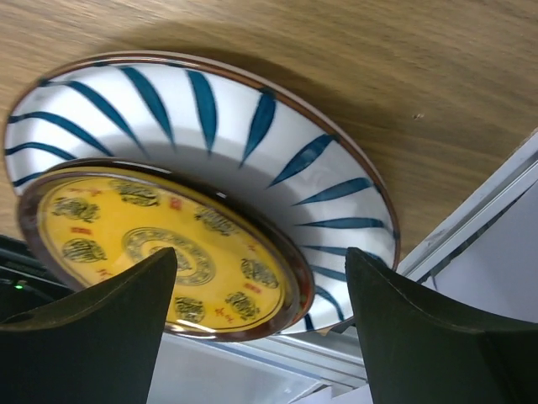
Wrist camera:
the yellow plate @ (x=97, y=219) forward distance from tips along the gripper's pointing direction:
1.0 inches
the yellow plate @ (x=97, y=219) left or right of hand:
left
